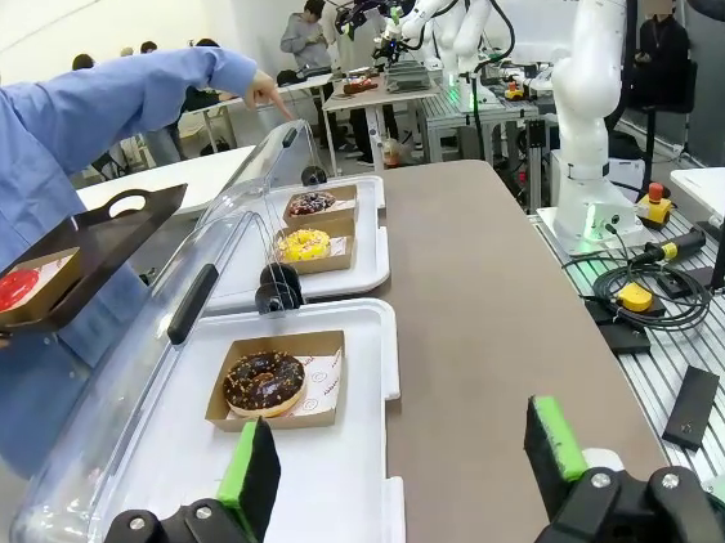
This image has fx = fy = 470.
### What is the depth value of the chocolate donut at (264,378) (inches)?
Close to 19.5 inches.

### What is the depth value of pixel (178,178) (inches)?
Close to 58.4 inches.

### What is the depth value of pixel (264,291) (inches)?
Close to 23.4 inches.

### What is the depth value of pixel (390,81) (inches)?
Close to 90.8 inches.

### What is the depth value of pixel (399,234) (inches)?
Close to 32.0 inches.

